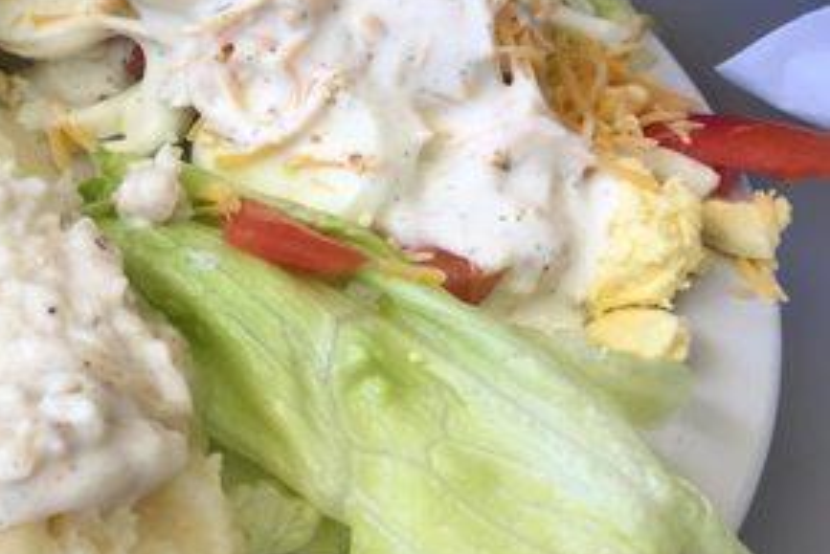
the chopped hard-boiled egg located at 647,245 width (real) (m): 0.02
